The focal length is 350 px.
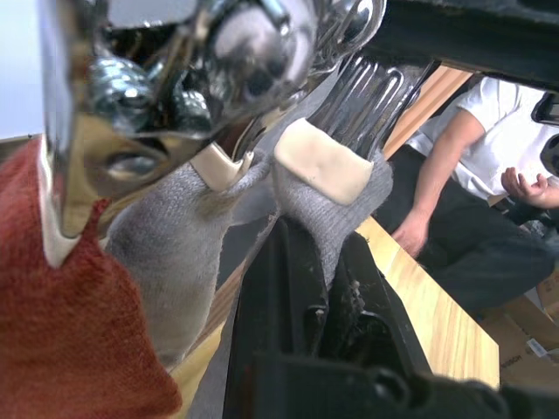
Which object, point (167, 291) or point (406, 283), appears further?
point (406, 283)

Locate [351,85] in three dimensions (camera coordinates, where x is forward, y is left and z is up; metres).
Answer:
(0.078, -0.017, 0.029)

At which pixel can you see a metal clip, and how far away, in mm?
(348, 104), 78 mm

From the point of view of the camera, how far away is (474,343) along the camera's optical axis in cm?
41.4

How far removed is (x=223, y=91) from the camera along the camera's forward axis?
0.066 m

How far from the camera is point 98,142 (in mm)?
60

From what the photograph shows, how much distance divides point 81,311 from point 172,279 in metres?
0.033

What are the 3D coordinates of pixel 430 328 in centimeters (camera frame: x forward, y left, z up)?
(40.4, -18.3, -13.7)

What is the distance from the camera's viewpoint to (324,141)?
74 millimetres

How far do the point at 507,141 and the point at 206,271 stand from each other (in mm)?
1015

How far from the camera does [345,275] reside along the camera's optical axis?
6.6 cm

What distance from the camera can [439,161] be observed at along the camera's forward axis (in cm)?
88.9

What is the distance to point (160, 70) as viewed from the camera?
0.199 ft

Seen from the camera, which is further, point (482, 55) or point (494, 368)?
point (494, 368)

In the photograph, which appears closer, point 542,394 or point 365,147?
point 542,394

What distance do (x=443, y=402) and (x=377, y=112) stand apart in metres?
0.057

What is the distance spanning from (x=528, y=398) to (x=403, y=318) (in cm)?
2.1

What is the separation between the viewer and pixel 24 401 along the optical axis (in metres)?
0.085
